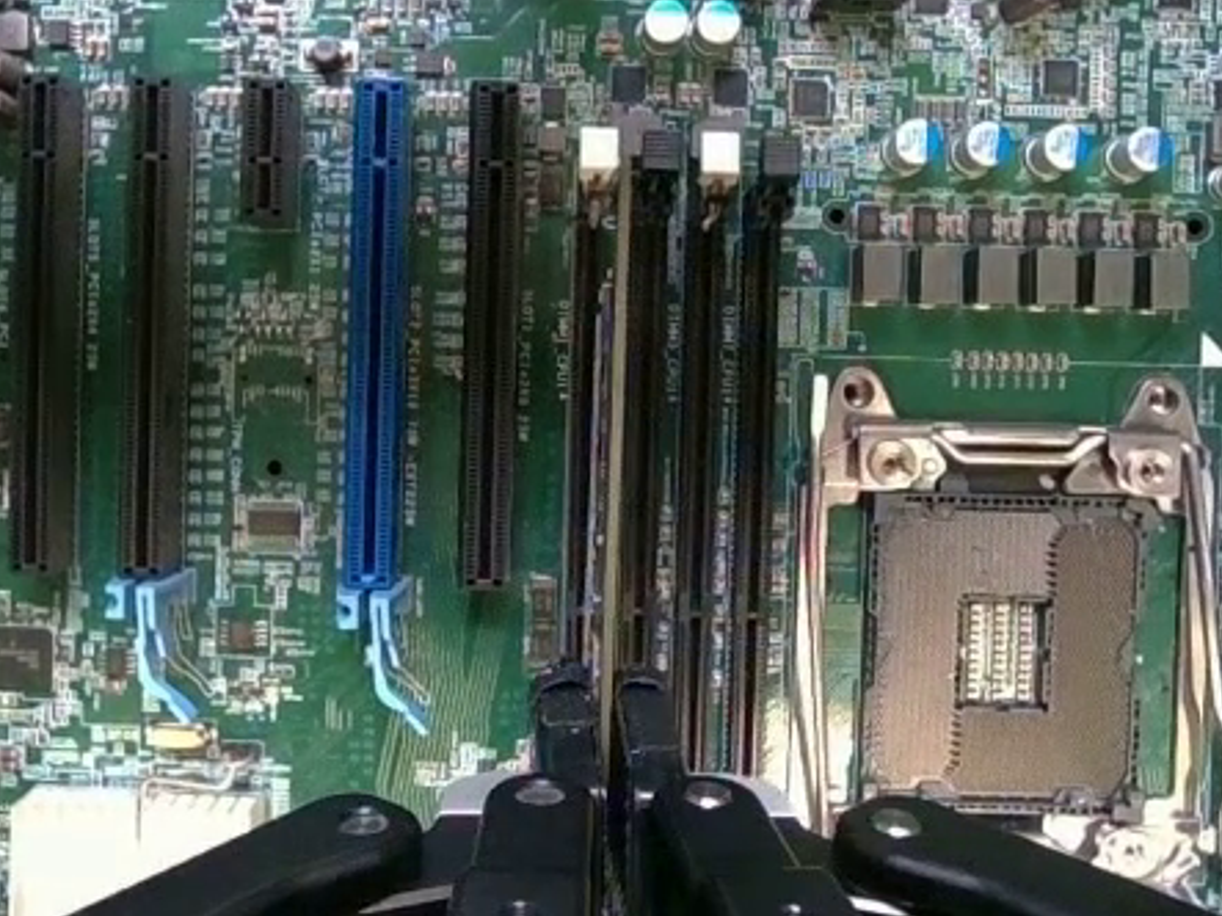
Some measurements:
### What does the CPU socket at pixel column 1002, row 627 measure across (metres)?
0.049 m, roughly.

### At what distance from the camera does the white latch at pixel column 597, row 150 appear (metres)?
The depth is 0.184 m.

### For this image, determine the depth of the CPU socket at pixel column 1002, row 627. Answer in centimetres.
Maybe 19.9 cm.

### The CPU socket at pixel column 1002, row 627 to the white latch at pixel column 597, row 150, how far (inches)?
About 4.5 in apart.

